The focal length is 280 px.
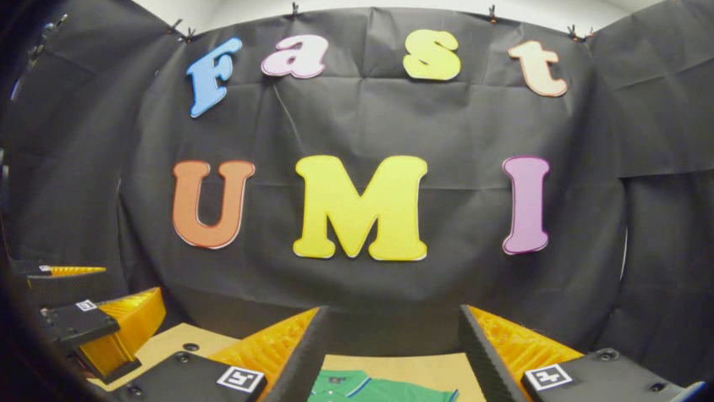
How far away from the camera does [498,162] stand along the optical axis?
27.82 inches

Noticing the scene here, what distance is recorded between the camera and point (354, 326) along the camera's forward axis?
677mm

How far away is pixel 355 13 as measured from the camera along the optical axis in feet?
2.79

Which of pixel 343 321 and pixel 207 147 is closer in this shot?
pixel 343 321

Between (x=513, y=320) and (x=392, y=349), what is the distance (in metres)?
0.38

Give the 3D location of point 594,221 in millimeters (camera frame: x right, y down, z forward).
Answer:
(773, 86, 639)

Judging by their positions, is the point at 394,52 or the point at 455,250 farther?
the point at 394,52

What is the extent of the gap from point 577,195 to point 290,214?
0.89 metres

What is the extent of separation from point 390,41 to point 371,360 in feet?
3.90

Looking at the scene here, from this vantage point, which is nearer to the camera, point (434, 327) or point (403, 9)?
point (434, 327)

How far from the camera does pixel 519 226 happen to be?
0.66 m

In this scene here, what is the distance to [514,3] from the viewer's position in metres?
0.89

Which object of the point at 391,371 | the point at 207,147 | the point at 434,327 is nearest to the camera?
the point at 391,371

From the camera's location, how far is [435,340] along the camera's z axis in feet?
2.18

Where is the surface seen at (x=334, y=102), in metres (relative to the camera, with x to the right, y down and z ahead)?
(-0.076, -0.344, 0.795)

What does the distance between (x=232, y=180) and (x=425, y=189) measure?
56.0 centimetres

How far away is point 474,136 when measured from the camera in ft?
2.41

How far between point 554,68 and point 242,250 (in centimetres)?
136.4

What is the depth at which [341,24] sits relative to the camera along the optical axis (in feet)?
2.80

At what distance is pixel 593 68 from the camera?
71.4 cm

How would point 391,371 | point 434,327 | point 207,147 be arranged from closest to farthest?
point 391,371, point 434,327, point 207,147

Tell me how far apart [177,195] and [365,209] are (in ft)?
2.04

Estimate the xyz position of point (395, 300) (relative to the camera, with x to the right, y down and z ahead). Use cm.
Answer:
(9.5, 30.0, 66.9)
